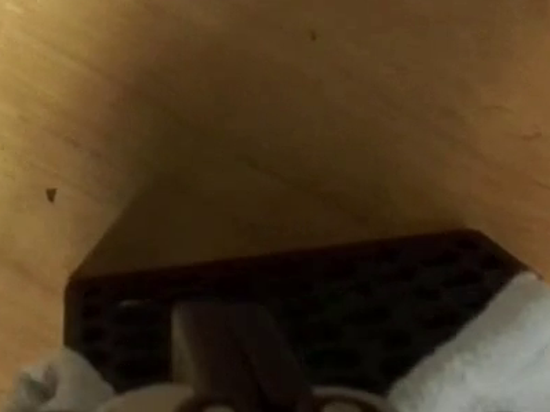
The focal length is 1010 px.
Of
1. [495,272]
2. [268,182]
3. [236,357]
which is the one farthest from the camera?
[268,182]

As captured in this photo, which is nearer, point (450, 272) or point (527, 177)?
point (450, 272)

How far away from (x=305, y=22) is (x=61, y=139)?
83mm

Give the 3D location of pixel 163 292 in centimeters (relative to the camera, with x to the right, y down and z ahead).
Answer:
(-3.3, 2.6, 30.5)

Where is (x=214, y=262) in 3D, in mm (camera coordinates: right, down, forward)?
(-20, 18, 331)

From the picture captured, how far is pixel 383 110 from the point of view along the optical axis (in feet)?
1.092

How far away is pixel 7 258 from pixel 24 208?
0.059ft

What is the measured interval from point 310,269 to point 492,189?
0.223ft

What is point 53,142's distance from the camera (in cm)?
31.5

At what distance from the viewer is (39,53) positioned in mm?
306

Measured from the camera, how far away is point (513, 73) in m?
0.337

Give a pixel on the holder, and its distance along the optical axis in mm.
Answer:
(342, 317), 283 mm

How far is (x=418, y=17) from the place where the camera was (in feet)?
1.071

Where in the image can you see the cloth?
(513, 367)

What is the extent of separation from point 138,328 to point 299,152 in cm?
8.9

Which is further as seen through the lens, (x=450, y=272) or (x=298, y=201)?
(x=298, y=201)

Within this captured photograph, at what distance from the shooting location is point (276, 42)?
320mm

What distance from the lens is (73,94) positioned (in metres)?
0.312

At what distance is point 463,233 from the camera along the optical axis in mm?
341
